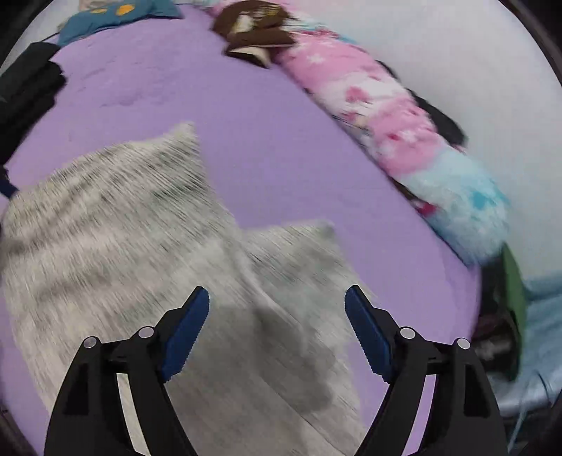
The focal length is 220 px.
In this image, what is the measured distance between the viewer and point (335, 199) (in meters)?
0.383

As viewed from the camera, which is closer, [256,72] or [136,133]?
[136,133]

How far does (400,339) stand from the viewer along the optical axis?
0.214ft

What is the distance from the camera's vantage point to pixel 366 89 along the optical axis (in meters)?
0.471

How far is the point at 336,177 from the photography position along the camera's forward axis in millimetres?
411

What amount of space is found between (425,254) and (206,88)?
63.0 cm

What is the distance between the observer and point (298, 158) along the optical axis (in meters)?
0.391

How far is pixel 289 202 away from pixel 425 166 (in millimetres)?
412

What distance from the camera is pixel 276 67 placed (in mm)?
542

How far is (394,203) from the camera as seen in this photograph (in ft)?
1.504

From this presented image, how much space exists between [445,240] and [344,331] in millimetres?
472

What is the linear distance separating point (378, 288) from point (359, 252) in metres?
0.070

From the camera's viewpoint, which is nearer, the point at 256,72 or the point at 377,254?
the point at 377,254

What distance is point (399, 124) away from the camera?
46.1cm

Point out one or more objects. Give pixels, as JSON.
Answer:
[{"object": "blue garment", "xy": [116, 17]}]

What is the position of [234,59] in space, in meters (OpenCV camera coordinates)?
(-0.123, -0.532, 0.485)

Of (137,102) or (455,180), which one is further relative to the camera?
(455,180)

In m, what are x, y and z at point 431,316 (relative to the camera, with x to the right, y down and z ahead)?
(0.316, 0.161, 0.340)
